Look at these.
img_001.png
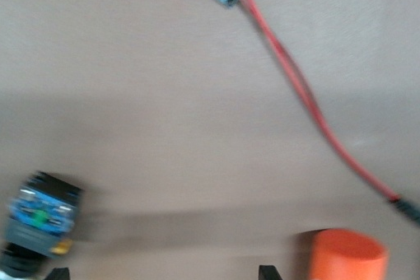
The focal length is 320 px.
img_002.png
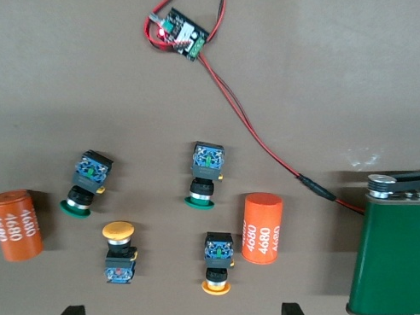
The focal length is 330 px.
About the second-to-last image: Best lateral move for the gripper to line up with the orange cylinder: right.
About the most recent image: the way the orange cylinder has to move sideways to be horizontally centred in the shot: right.
